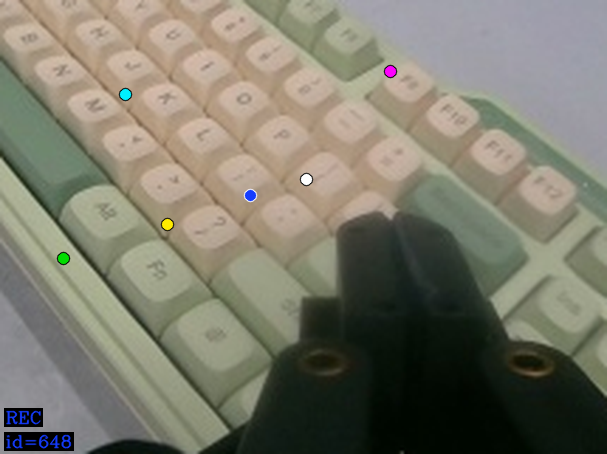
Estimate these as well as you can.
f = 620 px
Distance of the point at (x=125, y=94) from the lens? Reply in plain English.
From where the picture was taken, the point at (x=125, y=94) is about 19.6cm away.
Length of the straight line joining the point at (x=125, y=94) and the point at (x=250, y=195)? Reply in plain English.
Between the point at (x=125, y=94) and the point at (x=250, y=195), the distance is 5.7cm.
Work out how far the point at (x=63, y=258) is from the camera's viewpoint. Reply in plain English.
From the viewpoint of this photo, the point at (x=63, y=258) is 16.4cm away.
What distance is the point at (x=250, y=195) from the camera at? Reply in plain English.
From the lens, the point at (x=250, y=195) is about 17.4cm away.
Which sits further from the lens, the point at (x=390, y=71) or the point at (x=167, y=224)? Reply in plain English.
Of the point at (x=167, y=224) and the point at (x=390, y=71), the one sitting further away is the point at (x=390, y=71).
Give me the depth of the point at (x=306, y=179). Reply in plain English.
The distance between the lens and the point at (x=306, y=179) is 18.0cm.
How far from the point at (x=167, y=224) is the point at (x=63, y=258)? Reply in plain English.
The real-world distance between the point at (x=63, y=258) and the point at (x=167, y=224) is approximately 2.8cm.
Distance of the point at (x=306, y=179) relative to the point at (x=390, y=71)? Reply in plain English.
The point at (x=306, y=179) lies at a distance from the point at (x=390, y=71) of about 6.2cm.
